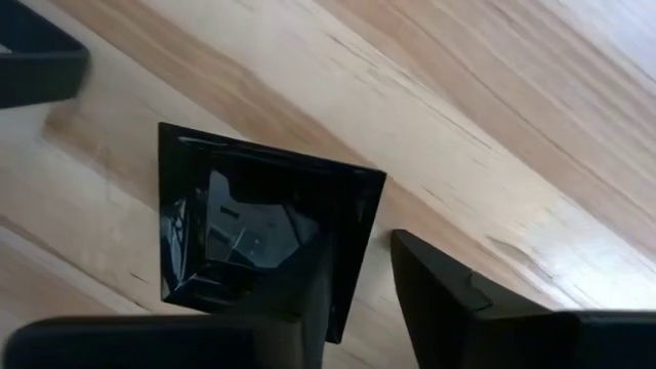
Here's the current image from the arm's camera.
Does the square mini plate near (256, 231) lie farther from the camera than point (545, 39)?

Yes

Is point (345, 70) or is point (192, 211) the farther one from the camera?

Point (192, 211)

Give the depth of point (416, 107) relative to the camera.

9.7 cm

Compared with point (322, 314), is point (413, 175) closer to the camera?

No

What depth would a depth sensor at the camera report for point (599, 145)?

9.5 cm

